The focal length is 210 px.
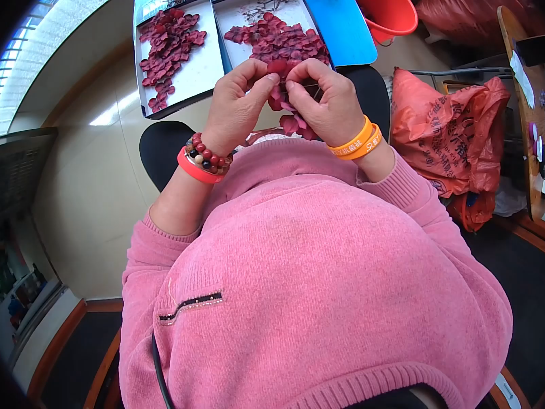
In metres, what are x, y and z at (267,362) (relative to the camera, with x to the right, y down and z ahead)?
(-0.005, 0.103, 0.108)

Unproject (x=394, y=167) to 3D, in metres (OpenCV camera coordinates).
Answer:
(0.144, -0.045, 0.215)

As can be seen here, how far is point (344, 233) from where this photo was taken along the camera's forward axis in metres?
0.14

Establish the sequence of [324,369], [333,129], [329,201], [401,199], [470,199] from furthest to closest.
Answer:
[470,199] → [401,199] → [333,129] → [329,201] → [324,369]

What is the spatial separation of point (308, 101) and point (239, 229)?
144 mm

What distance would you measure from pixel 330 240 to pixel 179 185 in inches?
7.11

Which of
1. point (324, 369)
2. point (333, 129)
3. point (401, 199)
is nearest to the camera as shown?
point (324, 369)

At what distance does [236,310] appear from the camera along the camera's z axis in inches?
4.70

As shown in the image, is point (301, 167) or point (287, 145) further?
point (287, 145)

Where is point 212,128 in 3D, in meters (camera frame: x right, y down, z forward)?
(-0.064, -0.080, 0.205)

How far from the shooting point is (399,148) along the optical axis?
23.25 inches

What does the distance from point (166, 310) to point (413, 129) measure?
2.397 feet

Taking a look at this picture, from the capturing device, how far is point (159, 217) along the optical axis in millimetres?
238

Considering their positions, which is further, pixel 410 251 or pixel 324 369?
pixel 410 251

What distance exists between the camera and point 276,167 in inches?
10.79

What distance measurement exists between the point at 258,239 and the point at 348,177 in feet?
0.60

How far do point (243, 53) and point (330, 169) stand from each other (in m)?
0.35

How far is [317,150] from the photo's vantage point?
0.30 meters

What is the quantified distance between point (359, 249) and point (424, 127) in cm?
63.6

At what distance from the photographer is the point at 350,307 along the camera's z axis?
126mm

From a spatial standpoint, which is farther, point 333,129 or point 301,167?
point 301,167

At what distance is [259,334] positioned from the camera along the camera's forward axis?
0.390 ft

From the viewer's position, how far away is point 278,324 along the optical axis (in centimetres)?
12.4
